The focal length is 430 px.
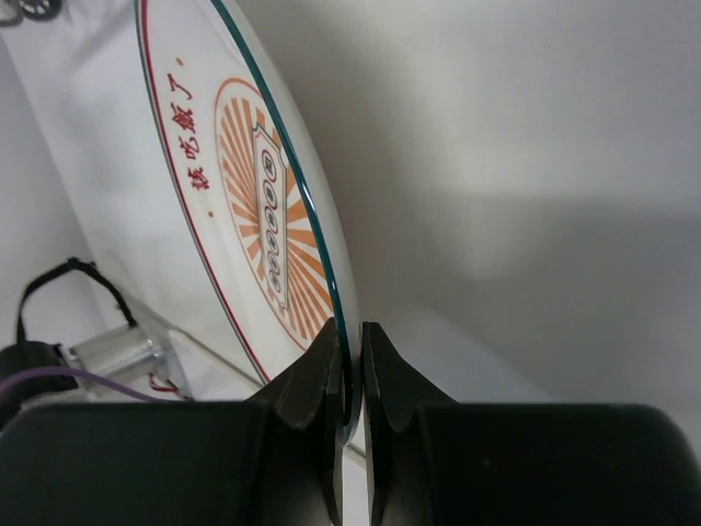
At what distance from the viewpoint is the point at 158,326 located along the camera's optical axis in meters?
0.472

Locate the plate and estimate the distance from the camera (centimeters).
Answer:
[246,198], 19.8 centimeters

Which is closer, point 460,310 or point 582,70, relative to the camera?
point 582,70

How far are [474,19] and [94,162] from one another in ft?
1.472

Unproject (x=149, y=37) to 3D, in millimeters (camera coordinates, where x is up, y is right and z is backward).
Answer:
(103, -93, -190)

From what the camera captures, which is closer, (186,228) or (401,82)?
(401,82)

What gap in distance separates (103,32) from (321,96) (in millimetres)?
228

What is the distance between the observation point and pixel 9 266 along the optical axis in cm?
65.3

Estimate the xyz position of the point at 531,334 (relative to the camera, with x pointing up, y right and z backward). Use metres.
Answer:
(-0.020, 0.052, -0.128)

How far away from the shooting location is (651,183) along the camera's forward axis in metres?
0.092

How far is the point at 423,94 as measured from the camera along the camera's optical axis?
0.411 feet

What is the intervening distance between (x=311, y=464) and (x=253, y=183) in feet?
0.455

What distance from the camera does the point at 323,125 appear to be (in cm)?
15.9

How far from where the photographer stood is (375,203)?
157 millimetres

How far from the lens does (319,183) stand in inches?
4.04

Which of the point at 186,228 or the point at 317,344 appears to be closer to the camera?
the point at 317,344

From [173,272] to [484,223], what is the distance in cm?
31.4

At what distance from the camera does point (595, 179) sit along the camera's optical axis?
0.100 m
